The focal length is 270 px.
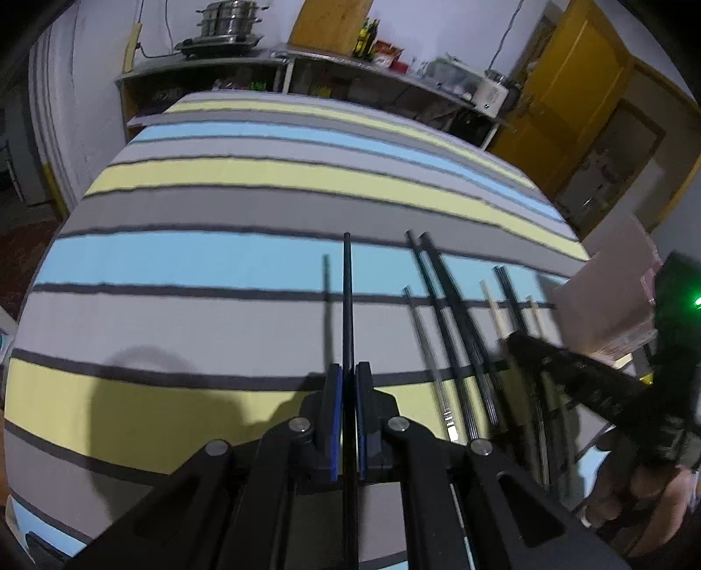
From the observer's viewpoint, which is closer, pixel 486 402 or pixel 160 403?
pixel 160 403

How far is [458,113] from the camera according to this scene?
45.86 inches

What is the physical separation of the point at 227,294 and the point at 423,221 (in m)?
0.175

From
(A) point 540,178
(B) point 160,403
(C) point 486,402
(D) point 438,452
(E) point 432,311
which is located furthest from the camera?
(A) point 540,178

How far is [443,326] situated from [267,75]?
111.2 centimetres

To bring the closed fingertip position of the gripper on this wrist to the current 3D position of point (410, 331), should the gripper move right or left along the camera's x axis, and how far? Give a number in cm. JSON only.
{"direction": "right", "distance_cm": 4.0}

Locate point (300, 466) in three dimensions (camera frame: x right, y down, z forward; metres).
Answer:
(-0.013, 0.046, 0.064)

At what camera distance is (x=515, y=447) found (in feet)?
0.437

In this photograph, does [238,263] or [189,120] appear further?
[189,120]

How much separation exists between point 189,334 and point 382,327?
11.0 cm

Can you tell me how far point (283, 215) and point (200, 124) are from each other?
0.210 meters

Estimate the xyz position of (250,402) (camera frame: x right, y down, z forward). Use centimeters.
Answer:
(-4.6, 4.9, 11.7)

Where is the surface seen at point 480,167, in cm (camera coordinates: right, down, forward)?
(23.6, -23.3, 39.0)

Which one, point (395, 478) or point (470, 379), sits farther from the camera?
point (470, 379)

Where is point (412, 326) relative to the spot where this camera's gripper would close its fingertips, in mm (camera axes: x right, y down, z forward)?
(42, -18, 34)

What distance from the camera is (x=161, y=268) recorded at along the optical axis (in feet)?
0.452

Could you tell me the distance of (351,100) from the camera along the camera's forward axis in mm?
1099

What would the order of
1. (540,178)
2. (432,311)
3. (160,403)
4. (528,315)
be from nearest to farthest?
(160,403)
(432,311)
(528,315)
(540,178)

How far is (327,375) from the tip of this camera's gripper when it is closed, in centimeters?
2.7

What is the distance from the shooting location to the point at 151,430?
9.3cm

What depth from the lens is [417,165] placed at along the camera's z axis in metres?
0.298

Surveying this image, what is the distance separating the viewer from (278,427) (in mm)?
75

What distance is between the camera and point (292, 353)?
136 mm

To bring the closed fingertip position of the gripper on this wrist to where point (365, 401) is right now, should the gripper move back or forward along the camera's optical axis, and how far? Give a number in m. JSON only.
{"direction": "back", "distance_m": 0.041}

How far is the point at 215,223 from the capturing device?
0.548 ft

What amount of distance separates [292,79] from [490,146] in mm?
1090

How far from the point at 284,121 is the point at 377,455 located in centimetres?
36.0
